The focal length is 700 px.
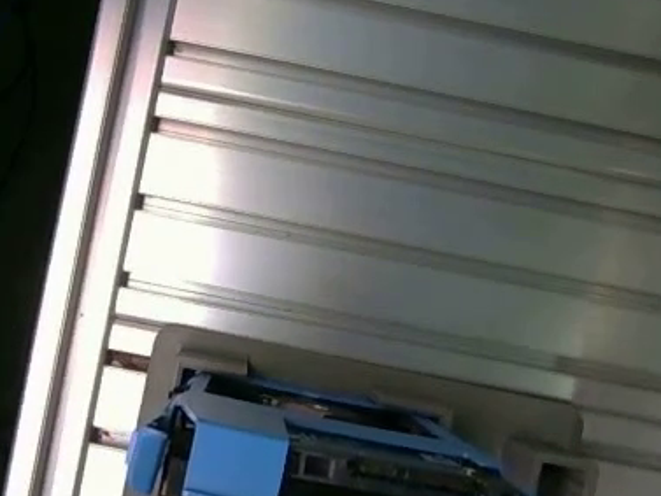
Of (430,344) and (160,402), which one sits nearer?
(160,402)

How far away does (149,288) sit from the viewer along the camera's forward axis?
13.49 inches

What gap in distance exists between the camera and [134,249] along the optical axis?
1.117 ft

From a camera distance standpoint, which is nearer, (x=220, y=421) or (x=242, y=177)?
(x=220, y=421)

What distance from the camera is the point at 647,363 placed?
366mm

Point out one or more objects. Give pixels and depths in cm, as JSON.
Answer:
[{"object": "pale grey holder block", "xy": [230, 351], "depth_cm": 33.9}, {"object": "ribbed aluminium table", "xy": [493, 109], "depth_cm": 36.5}]

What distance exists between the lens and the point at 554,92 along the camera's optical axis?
14.51 inches

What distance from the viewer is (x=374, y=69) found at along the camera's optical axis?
1.179 ft

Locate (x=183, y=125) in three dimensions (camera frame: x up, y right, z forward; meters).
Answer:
(0.062, -0.075, 0.349)

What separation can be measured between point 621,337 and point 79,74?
101.9 cm

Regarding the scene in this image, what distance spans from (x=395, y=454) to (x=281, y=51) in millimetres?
222

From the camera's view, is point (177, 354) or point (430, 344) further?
point (430, 344)

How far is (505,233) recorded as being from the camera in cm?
36.2

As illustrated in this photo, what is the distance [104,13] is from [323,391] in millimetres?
218

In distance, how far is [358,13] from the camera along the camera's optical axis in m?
0.360

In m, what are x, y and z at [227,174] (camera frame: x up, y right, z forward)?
(0.037, -0.052, 0.348)

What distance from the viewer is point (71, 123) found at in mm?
1133

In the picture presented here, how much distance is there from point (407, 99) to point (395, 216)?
60mm
